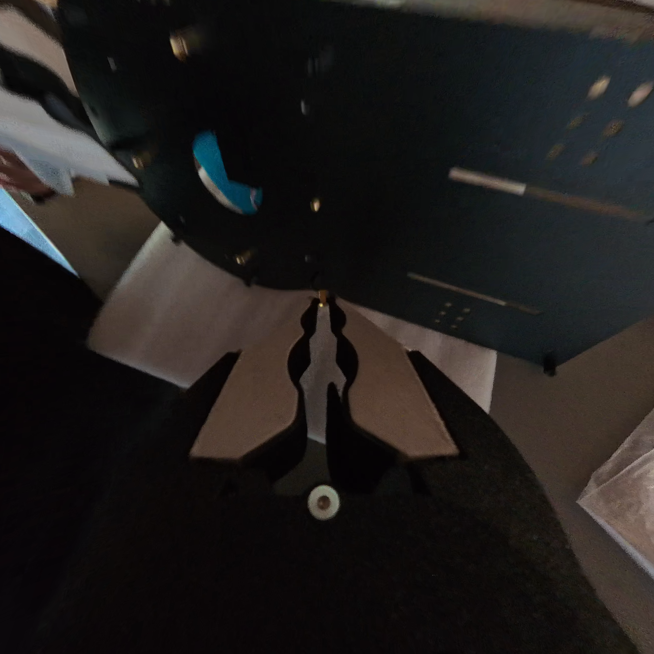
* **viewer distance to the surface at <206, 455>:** 64 millimeters
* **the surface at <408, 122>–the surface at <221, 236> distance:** 132 millimeters
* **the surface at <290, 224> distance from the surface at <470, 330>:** 123 millimeters
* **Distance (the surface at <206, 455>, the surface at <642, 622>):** 201 millimeters
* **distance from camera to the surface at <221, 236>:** 182 millimeters
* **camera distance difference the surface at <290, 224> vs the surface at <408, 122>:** 56 millimeters
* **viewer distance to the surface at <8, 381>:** 166 millimeters
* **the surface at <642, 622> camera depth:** 119 millimeters
